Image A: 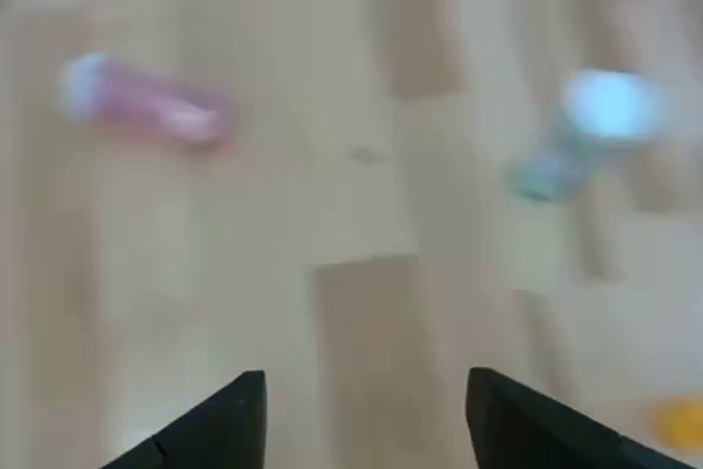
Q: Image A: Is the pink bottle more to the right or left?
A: Left
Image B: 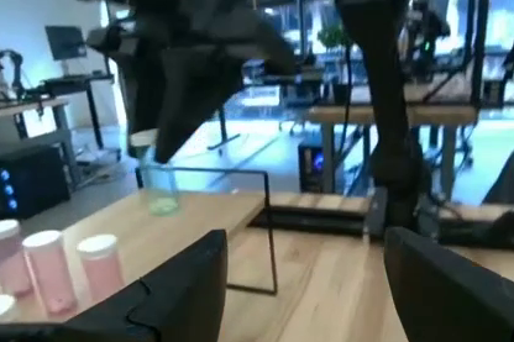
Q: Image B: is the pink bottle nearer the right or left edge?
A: Left
